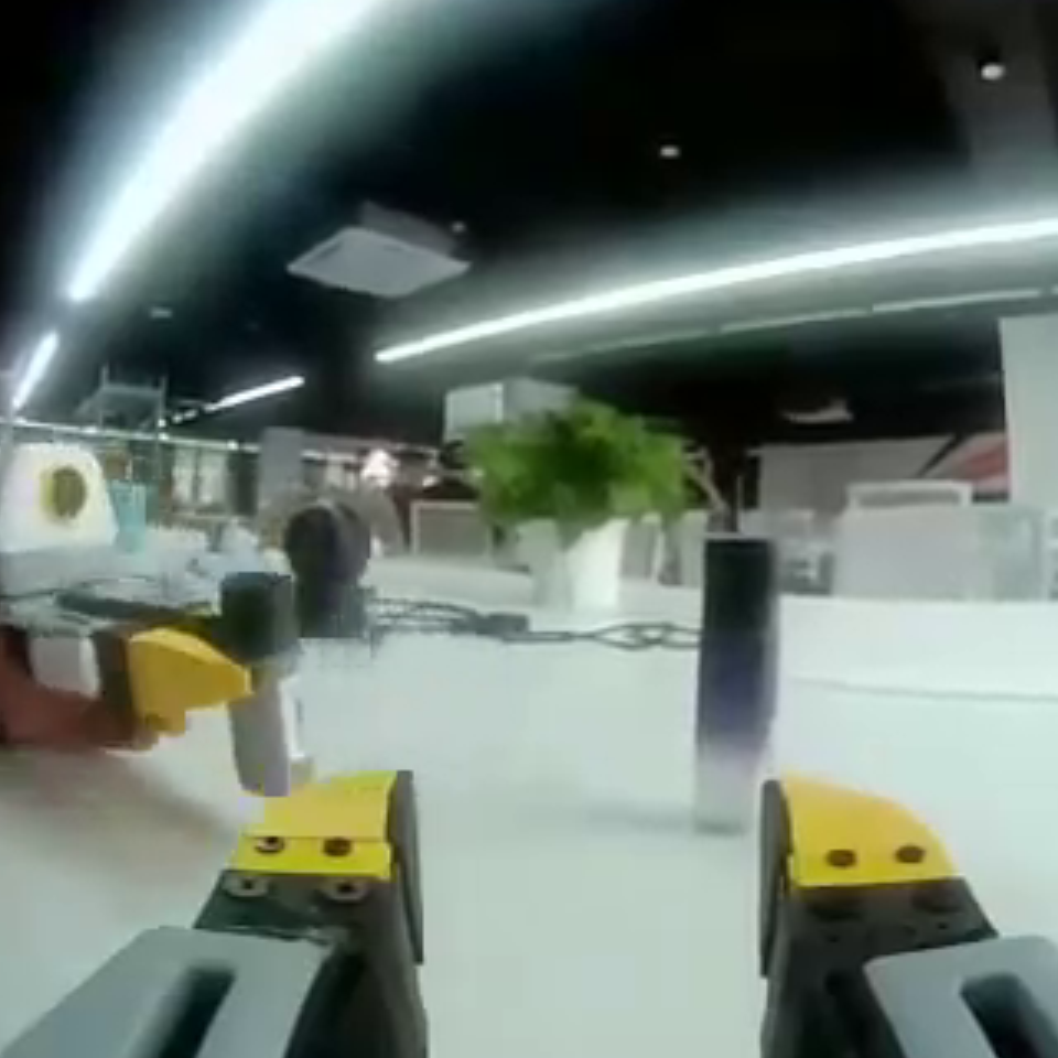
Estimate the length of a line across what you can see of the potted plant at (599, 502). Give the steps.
Physical size ≈ 25.9 cm
Edge pixels: (510, 529), (681, 479)
Size in pixels = √((681 − 510)² + (529 − 479)²) = 178 px
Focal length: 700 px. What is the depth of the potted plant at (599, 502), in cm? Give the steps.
Depth = focal length × physical size / size in pixels = 700 × 25.9 / 178 = 101.9 cm
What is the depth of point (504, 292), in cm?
455.2
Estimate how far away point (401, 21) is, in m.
2.159
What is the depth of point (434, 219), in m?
3.656
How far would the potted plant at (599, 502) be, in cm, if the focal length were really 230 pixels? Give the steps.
Depth = focal length × physical size / size in pixels = 230 × 25.9 / 178 = 33.5 cm
